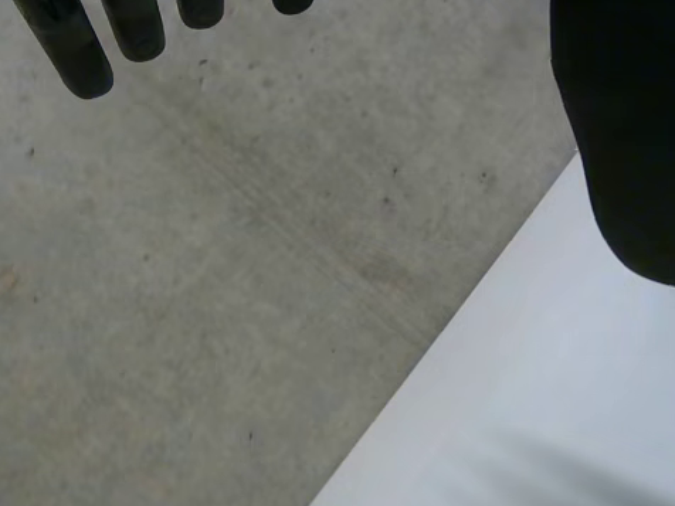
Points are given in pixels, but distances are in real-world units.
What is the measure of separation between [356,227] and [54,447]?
40.7 centimetres

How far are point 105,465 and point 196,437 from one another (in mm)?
98

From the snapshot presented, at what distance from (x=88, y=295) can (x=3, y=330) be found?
9.3cm

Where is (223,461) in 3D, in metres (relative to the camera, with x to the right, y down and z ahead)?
(-0.126, 0.228, 0.615)

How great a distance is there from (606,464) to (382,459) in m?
0.27

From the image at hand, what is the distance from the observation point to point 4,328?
0.57 m

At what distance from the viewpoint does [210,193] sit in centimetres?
63.1

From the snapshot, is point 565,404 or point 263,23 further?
point 263,23

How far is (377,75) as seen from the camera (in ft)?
2.25

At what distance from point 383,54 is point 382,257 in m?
0.26

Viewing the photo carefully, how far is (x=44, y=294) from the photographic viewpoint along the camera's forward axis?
583mm

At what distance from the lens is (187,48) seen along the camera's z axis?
0.64 metres

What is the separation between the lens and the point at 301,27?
2.194 feet

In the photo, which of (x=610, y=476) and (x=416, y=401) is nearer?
(x=610, y=476)

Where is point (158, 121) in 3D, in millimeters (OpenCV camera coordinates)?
(-206, -152, 622)

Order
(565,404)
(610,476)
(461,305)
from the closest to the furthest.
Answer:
(610,476) < (565,404) < (461,305)

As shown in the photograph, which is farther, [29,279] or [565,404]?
[29,279]

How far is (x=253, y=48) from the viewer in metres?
0.65

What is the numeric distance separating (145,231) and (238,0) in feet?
0.99

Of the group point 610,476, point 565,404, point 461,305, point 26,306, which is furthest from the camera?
point 461,305

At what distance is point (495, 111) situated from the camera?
28.32 inches

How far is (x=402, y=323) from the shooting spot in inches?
26.45

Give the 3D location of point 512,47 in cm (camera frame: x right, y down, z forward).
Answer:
(23.1, -27.2, 73.2)
